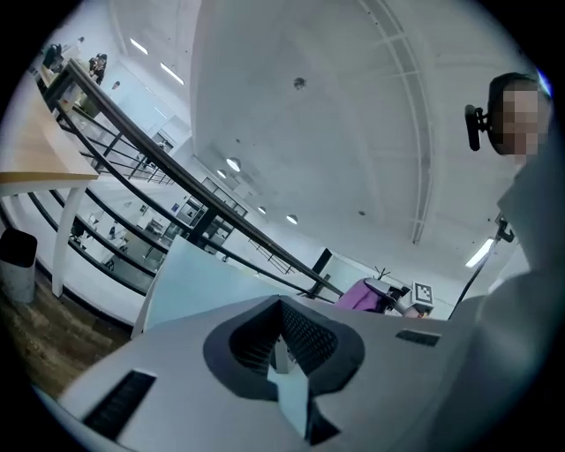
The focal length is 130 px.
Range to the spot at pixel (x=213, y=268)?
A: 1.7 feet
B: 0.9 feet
A
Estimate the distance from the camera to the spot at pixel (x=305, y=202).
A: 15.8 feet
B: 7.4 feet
A
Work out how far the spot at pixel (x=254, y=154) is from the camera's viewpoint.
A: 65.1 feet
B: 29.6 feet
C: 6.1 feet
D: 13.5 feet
D
